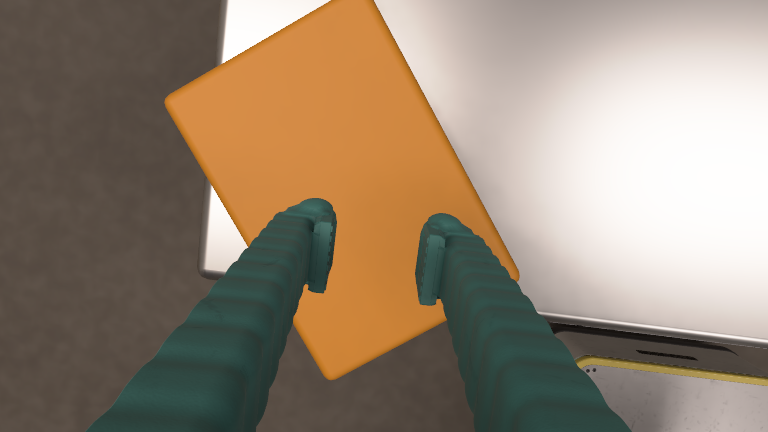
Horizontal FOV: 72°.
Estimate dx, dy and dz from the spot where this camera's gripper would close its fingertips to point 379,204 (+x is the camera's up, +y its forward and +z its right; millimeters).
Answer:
(30, 199, 0)

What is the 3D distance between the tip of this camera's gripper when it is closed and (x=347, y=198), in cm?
20.4

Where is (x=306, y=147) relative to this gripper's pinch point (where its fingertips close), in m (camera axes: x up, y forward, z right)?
(0.083, 0.193, -0.068)

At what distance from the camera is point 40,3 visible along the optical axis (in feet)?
4.442

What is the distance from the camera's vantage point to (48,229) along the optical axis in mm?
1419

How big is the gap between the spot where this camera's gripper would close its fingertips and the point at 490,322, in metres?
0.147

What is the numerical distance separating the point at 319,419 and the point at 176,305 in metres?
0.503

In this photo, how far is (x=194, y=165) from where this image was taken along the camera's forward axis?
1.397m

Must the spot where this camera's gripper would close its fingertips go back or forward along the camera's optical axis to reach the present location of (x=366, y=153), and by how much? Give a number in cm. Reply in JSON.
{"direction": "forward", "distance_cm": 19.3}

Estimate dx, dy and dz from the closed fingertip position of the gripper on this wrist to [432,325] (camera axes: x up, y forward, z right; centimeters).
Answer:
(-8.8, 21.3, 5.2)

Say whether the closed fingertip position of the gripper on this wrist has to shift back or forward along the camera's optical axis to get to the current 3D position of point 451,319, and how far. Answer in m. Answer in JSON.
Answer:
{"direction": "back", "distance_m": 0.079}

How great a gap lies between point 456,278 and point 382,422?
1365 millimetres

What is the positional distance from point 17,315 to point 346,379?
0.916 m

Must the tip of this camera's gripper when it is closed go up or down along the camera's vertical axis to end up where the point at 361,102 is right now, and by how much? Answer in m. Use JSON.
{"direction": "up", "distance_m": 0.124}

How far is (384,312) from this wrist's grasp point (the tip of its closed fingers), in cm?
22.3

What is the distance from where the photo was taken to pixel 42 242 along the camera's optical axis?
4.669 feet

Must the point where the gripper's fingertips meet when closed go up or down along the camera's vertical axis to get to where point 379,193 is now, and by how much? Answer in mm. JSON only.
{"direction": "up", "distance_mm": 40}

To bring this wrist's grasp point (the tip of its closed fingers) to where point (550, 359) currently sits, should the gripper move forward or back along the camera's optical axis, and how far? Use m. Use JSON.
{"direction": "back", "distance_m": 0.165}

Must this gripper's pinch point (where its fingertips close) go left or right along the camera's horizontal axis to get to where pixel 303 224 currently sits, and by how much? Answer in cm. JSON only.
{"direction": "left", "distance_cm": 3.6}

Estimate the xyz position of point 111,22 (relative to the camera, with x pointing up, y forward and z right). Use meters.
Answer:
(0.497, 1.358, -0.699)
